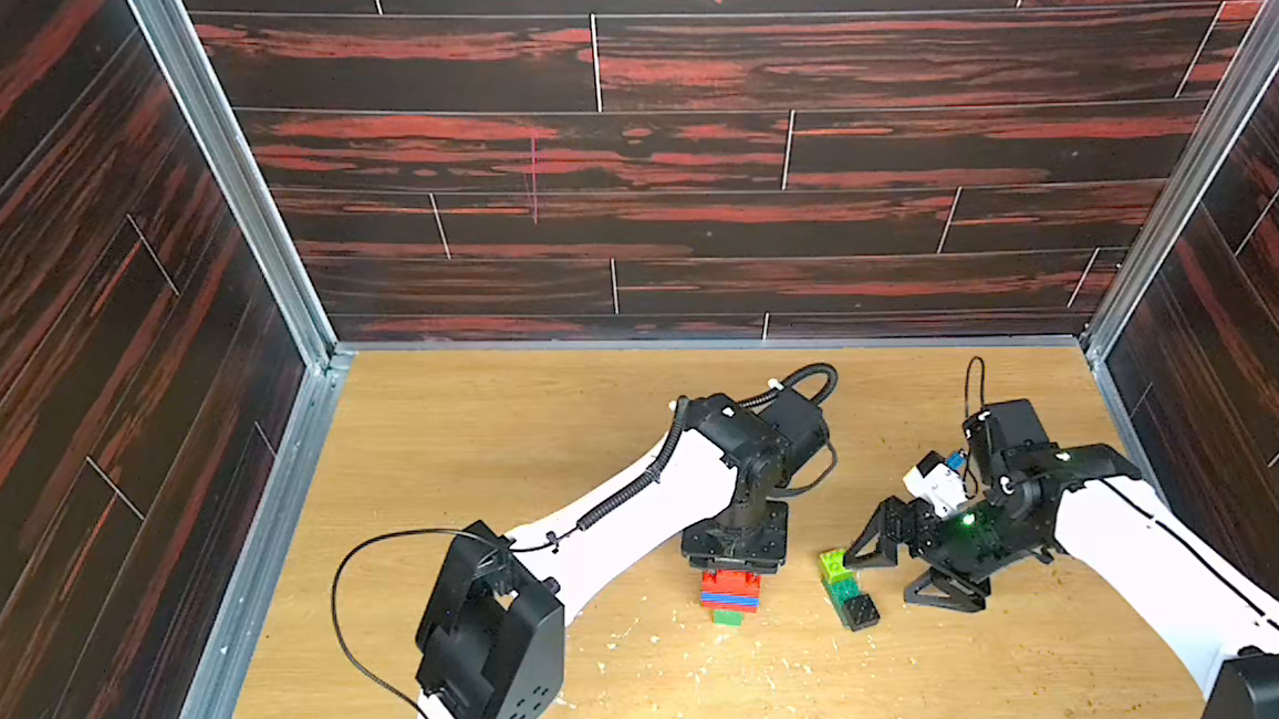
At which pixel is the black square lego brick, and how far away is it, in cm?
(861, 611), 91.3 cm
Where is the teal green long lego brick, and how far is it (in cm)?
(839, 591), 95.1 cm
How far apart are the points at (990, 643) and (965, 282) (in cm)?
52.4
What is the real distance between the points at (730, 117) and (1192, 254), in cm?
63.1
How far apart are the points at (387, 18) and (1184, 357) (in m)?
1.045
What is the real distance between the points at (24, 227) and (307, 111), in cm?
35.7
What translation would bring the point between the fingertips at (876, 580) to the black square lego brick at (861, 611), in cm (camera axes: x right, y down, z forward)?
0.1, 4.9, 7.3
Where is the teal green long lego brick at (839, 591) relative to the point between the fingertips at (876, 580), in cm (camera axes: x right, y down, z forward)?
-1.6, 3.4, 11.0
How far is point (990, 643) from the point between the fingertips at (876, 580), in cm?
19.7
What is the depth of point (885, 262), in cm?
113.3
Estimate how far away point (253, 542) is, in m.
1.067
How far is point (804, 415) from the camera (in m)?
0.714
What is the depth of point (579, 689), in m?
0.901
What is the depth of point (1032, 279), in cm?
117.4
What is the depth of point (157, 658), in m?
0.883
